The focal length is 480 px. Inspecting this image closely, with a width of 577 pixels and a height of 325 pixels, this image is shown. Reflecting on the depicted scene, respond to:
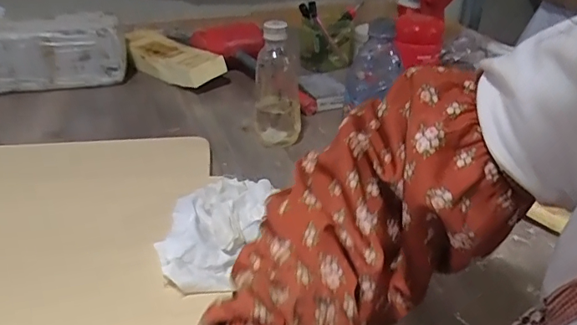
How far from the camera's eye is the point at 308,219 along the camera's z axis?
0.867 feet

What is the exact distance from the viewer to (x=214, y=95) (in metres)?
0.807

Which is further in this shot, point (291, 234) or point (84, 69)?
point (84, 69)

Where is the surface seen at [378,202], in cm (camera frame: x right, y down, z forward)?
(5.4, 2.4, 29.0)

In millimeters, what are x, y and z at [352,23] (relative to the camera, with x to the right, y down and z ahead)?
(118, -255, 890)

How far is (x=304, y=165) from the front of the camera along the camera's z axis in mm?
309

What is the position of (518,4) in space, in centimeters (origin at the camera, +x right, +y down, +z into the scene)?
(76.6, -52.6, 161.0)

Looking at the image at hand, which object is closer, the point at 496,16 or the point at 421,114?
the point at 421,114

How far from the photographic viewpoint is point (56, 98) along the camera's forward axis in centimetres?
78.9

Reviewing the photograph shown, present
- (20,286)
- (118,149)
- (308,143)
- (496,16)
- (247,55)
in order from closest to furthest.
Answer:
(20,286) < (118,149) < (308,143) < (247,55) < (496,16)

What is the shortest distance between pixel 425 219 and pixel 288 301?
8.8 cm

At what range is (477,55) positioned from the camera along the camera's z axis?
806 mm

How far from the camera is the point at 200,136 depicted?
666 millimetres

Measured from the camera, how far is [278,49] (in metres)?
0.609

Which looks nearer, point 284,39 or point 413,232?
point 413,232

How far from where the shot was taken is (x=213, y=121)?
0.714 metres

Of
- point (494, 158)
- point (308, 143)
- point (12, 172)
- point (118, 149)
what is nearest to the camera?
point (494, 158)

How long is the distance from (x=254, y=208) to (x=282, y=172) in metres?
0.124

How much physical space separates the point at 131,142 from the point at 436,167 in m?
0.469

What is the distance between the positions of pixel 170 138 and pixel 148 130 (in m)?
0.159

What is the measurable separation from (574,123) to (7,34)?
31.34 inches

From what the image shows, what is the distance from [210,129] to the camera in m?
0.688

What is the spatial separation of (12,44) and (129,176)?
354mm
